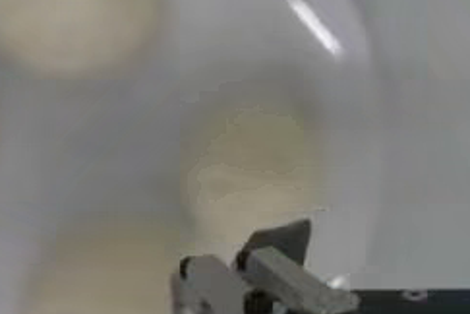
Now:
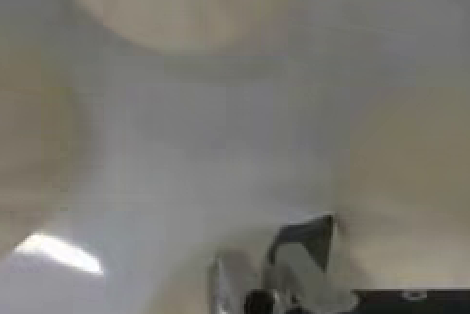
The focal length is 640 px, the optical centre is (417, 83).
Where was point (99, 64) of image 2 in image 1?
out of view
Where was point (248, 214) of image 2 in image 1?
[115, 193]
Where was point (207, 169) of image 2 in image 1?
[83, 159]
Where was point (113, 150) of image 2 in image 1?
[8, 145]
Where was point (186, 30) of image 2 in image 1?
[69, 56]
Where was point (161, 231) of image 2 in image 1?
[46, 208]
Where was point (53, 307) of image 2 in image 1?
out of view
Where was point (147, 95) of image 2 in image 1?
[37, 104]
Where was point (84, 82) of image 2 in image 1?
out of view
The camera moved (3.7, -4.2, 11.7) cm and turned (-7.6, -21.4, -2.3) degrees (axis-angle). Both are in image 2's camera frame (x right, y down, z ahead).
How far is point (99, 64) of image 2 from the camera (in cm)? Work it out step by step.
Match in image 1: out of view, so can't triangulate
Depth by eye ≈ 21.6 cm
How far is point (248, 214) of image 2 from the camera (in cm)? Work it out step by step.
Match in image 1: (115, 193)
Lens distortion: small
With the camera's turn undone = (115, 193) rotated by (7.6, 21.4, 2.3) degrees = (374, 94)
Disparity in x = 374 - 248 = 126 px
Pixels from centre = 374 - 417 = -43 px
Depth = (focal length × move right - pixels from centre × move ahead) / disparity = (640 × 3.7 - (-43) × 11.7) / 126 = (2368 - (-503.1)) / 126 = 2871.1 / 126 = 22.8 cm
